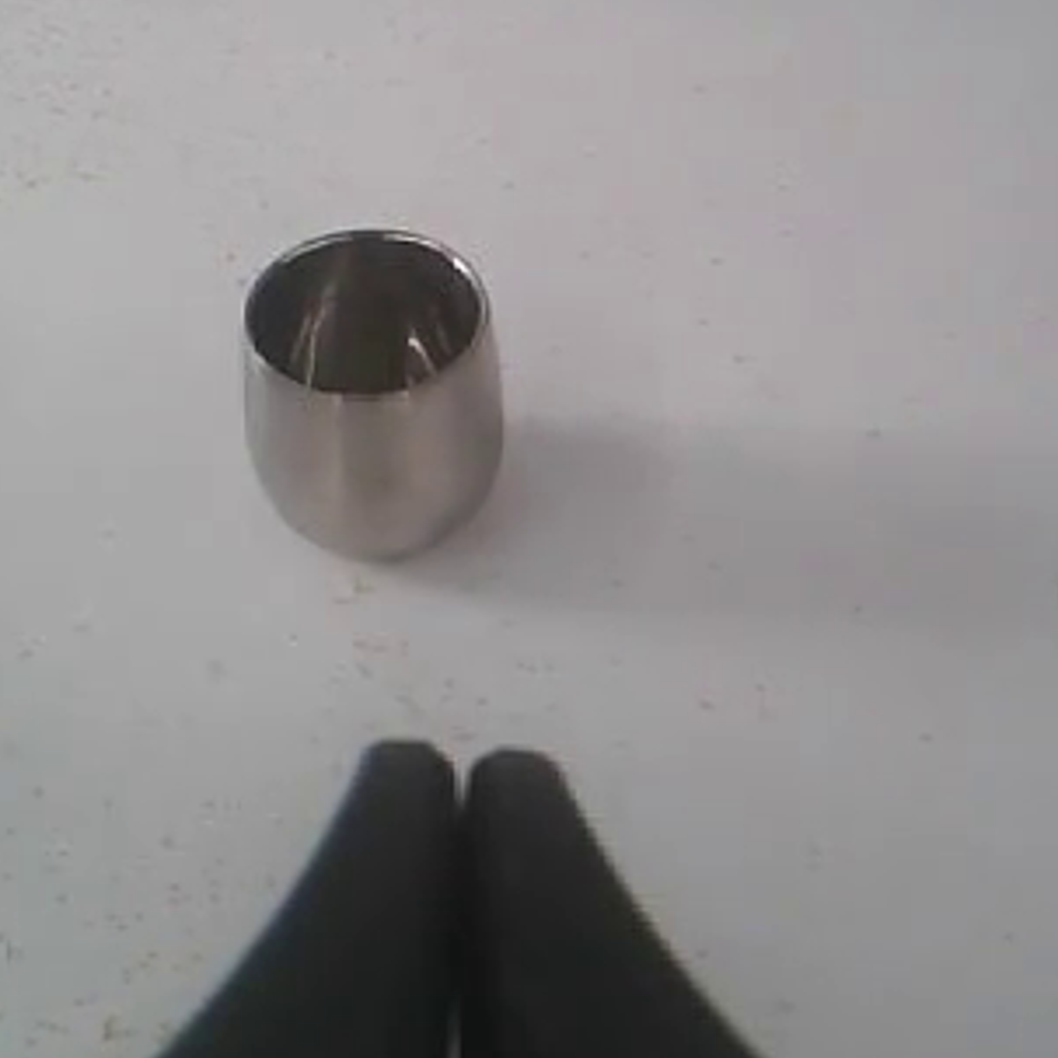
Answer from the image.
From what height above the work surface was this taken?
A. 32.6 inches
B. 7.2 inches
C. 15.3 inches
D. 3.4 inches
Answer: C. 15.3 inches
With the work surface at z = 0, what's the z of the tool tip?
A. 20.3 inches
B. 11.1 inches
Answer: B. 11.1 inches
